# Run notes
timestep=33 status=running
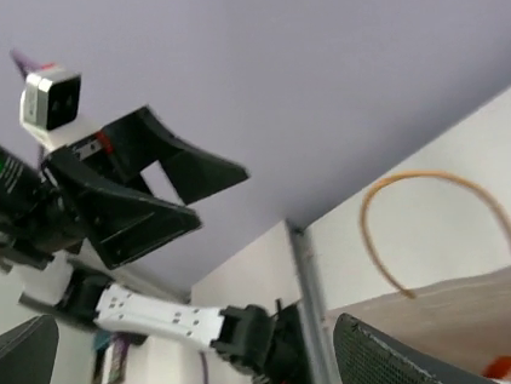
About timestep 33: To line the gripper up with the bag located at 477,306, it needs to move 21.0 cm to the right.
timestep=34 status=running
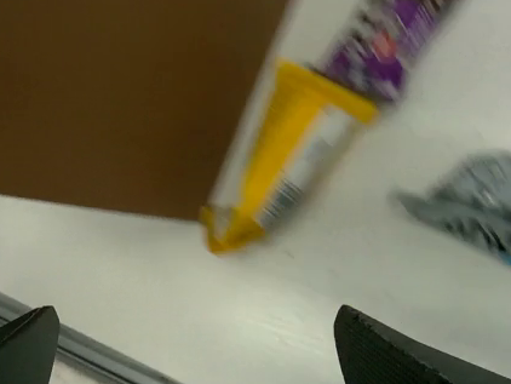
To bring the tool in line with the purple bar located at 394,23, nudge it right.
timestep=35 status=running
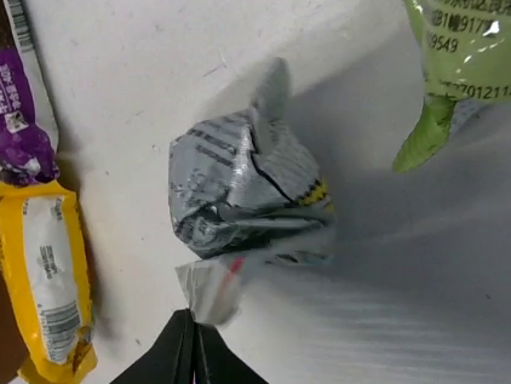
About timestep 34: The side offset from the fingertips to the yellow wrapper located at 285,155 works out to 5.1 cm to the right.
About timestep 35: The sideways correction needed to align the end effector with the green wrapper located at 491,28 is 4.0 cm to the right.
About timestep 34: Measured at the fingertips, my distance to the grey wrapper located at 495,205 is 16.2 cm.
